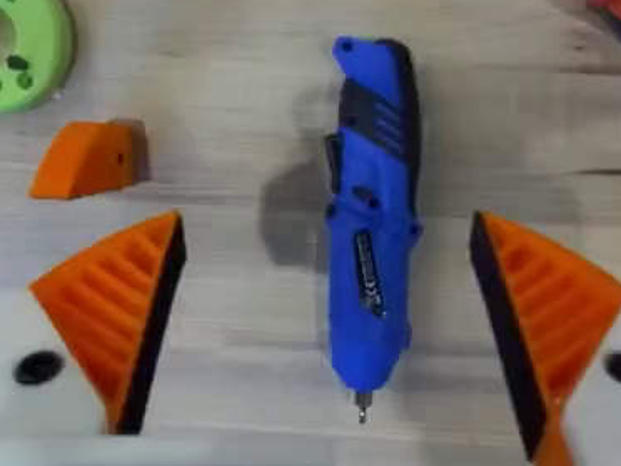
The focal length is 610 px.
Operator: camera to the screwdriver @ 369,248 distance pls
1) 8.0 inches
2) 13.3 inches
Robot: 2
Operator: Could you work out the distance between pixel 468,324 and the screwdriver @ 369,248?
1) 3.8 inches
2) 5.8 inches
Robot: 1
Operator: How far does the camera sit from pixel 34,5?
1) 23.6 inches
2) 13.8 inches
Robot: 2
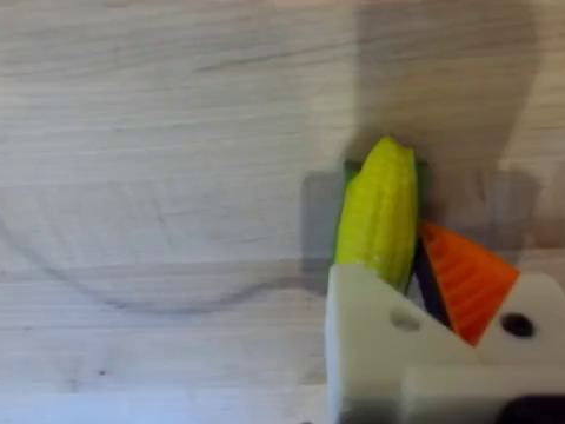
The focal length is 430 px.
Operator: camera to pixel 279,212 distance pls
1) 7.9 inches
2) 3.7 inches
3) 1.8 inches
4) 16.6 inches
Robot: 1
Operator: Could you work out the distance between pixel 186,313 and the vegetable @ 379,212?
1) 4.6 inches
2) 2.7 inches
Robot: 1
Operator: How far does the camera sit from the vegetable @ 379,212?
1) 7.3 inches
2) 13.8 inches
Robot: 1
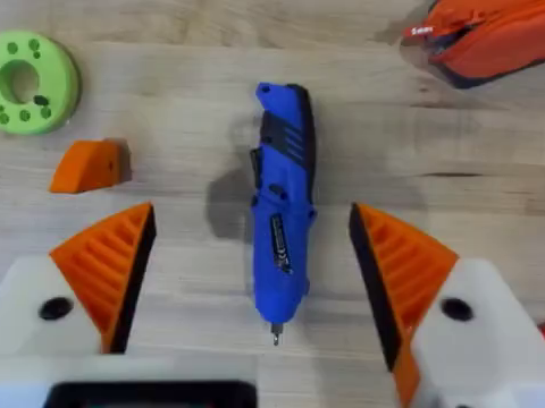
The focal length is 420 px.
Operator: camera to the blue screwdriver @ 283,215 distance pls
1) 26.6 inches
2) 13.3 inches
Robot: 2
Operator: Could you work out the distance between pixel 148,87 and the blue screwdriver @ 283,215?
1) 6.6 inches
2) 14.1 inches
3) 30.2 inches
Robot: 1
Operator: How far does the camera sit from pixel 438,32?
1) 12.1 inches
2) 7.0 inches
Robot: 1
